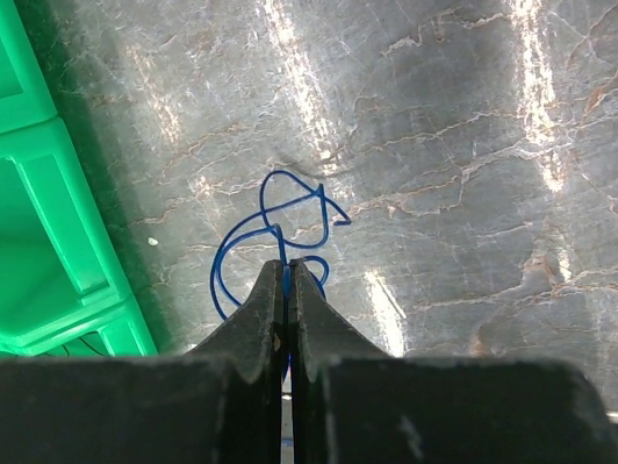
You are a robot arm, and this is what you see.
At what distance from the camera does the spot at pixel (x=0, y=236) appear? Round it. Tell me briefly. Around 33cm.
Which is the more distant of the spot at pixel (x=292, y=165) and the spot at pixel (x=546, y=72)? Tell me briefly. The spot at pixel (x=292, y=165) is further away.
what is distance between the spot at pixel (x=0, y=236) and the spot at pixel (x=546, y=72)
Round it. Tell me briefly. Somewhere around 37cm.
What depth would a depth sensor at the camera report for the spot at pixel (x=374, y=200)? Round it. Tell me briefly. Estimated at 23cm.
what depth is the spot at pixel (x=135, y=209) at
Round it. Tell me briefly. Around 28cm.
